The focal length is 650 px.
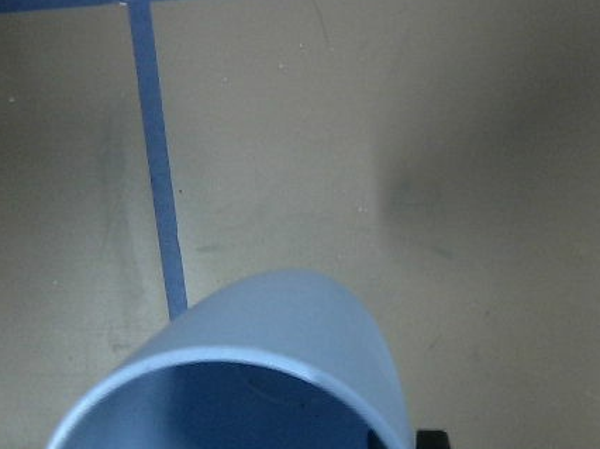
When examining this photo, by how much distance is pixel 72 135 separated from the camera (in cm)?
31.2

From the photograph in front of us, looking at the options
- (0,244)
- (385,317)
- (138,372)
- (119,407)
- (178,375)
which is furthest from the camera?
(0,244)

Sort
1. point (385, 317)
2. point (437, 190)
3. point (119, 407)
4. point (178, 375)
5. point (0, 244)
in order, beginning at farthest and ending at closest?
1. point (0, 244)
2. point (385, 317)
3. point (437, 190)
4. point (178, 375)
5. point (119, 407)

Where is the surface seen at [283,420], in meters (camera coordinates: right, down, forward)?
(-0.005, 0.066, 0.219)

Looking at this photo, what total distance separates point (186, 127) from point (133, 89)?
1.13 inches

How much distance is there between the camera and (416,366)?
0.314m

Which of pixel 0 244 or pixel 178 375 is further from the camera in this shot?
pixel 0 244

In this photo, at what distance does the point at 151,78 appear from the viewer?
300 mm

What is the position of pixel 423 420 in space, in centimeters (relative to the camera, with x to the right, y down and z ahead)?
(6.1, 9.8, 32.1)

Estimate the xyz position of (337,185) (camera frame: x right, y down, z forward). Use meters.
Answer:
(0.017, -0.018, 0.298)

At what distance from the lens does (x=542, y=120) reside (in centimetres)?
27.7

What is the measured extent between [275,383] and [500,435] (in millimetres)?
149

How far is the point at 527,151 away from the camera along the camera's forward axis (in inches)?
11.06

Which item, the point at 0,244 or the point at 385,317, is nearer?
the point at 385,317

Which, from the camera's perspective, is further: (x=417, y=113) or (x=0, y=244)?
(x=0, y=244)

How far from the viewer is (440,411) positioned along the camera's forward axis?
0.318 m

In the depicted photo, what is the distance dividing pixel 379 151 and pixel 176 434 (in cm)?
15.5

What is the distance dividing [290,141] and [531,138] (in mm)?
107

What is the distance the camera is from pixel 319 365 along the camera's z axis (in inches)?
4.98

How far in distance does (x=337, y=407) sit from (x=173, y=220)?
0.134 m

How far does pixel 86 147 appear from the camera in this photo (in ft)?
1.026

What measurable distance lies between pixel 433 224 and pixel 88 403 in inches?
7.74

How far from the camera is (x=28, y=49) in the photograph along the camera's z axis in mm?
305
